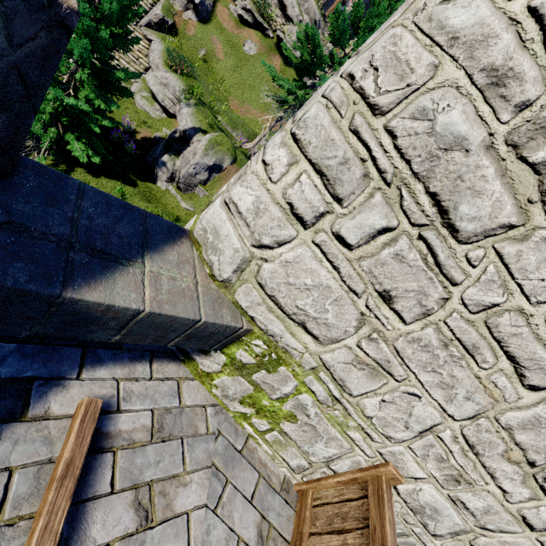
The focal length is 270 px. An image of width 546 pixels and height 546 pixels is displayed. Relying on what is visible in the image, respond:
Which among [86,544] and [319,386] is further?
[319,386]

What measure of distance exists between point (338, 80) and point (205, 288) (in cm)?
183

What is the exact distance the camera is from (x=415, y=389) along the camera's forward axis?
7.50 feet

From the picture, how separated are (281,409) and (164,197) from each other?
1200 cm

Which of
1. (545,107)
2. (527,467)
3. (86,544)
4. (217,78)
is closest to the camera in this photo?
(545,107)

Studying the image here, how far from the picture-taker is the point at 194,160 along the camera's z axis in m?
11.8

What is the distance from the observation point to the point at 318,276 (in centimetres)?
213

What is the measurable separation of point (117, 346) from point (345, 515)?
273 cm

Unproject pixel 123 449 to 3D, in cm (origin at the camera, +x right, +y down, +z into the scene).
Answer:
(-118, 139, 216)

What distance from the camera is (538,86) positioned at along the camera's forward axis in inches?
55.3

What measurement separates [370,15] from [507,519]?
16.7 m

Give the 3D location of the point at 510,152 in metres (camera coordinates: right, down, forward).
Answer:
(1.34, -0.68, 1.53)

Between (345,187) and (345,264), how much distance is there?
0.55m

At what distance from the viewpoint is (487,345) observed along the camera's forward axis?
6.51 feet

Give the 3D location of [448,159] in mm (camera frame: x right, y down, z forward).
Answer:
(1042, -677, 1623)

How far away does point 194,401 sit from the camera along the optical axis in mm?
2830

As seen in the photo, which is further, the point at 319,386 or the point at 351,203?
the point at 319,386

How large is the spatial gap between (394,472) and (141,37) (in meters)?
24.7

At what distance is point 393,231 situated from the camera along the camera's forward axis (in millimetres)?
1859

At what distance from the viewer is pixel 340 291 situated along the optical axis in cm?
213

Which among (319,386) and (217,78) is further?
(217,78)

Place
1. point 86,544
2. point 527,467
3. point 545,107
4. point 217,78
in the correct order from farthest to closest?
point 217,78
point 527,467
point 86,544
point 545,107

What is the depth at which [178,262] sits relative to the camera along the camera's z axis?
222 centimetres
